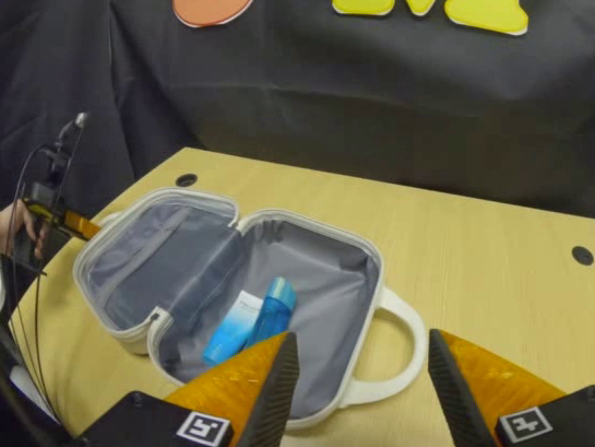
Input: Estimate how far the point at [369, 14] lies from the point at [336, 23] in the physical scene. I need it in centimeters.
Output: 6.9 centimeters.
Input: For this photo, is the point at [536, 336] or the point at [499, 98] closer to the camera?
Output: The point at [536, 336].
Input: Given 70 centimeters, is the point at [404, 306] nearer the camera than that?
Output: Yes.
Input: How far away does the point at [382, 246] sit from the point where this was shot (centimeters)?
Output: 59.5 centimeters.
